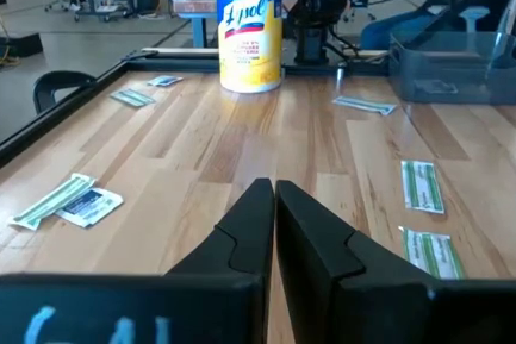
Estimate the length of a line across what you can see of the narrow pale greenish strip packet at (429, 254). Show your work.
Actual size ≈ 4.1 cm
Opposite edges: (404, 250), (458, 259)
Apparent size = √((458 - 404)² + (259 - 250)²) = 55 px
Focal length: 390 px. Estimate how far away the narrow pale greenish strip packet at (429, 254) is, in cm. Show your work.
Depth = focal length · actual size / apparent size = 390 · 4.1 / 55 = 29.1 cm
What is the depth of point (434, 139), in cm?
48.5
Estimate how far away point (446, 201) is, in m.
0.372
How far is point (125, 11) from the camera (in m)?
4.637
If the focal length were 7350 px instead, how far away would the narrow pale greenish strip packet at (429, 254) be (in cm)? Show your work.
Depth = focal length · actual size / apparent size = 7350 · 4.1 / 55 = 547.9 cm
